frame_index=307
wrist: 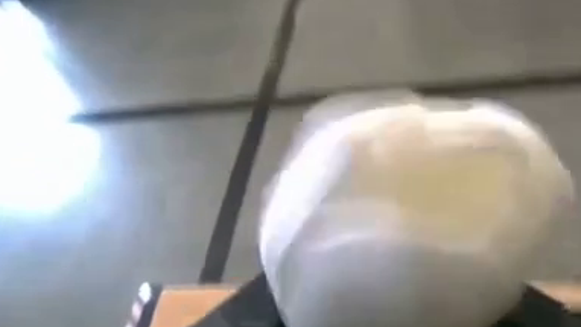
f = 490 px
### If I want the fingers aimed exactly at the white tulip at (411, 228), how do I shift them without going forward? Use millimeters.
Right 1 millimeter / up 26 millimeters.

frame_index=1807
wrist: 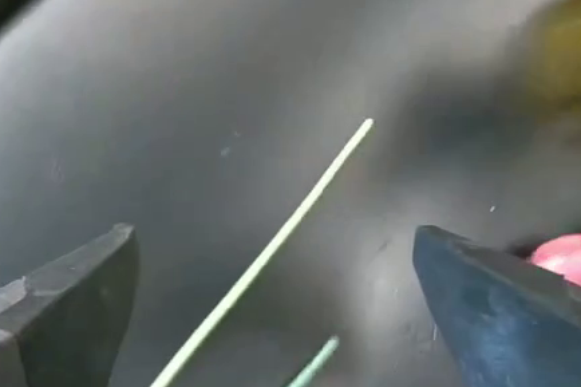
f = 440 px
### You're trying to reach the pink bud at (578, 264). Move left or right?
Right.

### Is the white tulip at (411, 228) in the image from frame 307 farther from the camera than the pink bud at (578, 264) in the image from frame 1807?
No.

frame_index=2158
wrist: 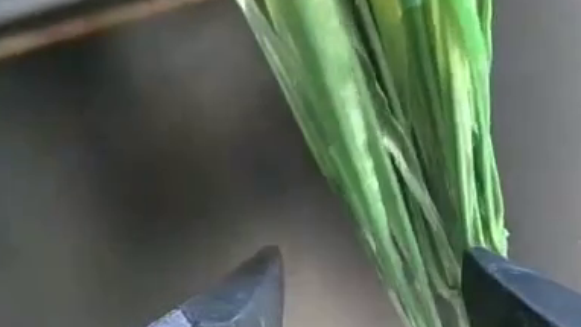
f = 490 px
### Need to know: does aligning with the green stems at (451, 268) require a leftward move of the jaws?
No.

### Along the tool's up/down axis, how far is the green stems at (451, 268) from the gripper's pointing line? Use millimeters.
Down 3 millimeters.

